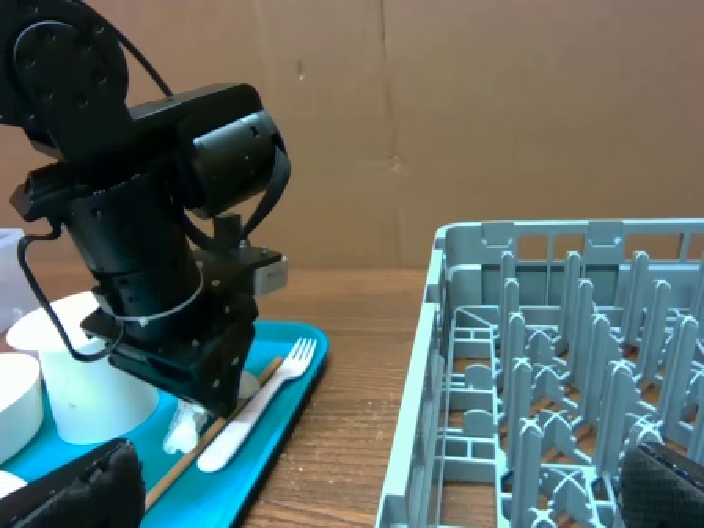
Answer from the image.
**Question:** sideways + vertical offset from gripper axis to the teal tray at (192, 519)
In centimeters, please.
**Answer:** left by 11.7; down by 19.1

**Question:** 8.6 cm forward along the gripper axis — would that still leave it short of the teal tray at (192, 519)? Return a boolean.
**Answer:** True

